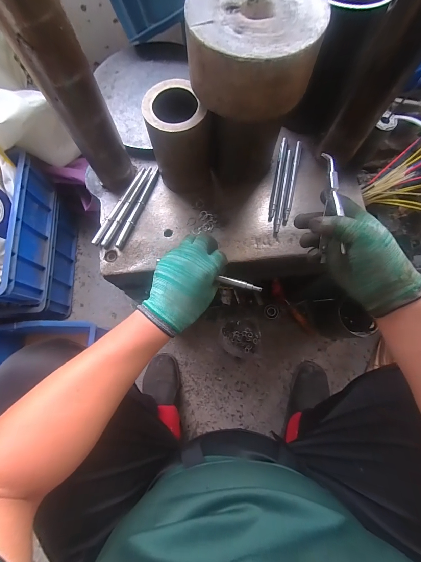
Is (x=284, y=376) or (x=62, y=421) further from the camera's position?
(x=284, y=376)

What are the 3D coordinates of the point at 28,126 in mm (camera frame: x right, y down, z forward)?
(-451, -382, 629)

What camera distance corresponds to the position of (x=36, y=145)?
2.232ft

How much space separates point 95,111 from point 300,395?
783 millimetres

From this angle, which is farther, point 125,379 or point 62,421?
point 125,379

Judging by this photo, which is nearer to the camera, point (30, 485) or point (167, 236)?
point (30, 485)

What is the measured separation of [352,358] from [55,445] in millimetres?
819

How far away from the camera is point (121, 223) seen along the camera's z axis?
42.7 centimetres

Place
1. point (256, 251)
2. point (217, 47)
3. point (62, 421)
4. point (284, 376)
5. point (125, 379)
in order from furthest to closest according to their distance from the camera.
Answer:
point (284, 376) → point (256, 251) → point (125, 379) → point (62, 421) → point (217, 47)

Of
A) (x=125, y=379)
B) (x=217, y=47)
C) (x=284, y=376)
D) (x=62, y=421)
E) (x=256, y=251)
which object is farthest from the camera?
(x=284, y=376)

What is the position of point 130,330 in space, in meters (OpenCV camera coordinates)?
(-0.105, 0.065, 0.335)

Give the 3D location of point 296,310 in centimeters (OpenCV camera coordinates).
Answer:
(26.9, 9.3, 79.1)

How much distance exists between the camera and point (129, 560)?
0.736 feet

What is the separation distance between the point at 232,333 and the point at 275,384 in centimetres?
20.4

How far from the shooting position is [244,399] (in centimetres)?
76.7

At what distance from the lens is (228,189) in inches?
17.76

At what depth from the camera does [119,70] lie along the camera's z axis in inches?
19.94

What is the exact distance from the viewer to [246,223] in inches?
17.18

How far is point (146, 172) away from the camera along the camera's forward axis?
451 millimetres

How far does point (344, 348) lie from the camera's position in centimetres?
81.2

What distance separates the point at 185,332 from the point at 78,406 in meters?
0.537

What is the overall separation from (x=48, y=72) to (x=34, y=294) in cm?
57.4

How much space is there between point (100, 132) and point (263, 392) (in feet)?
2.488
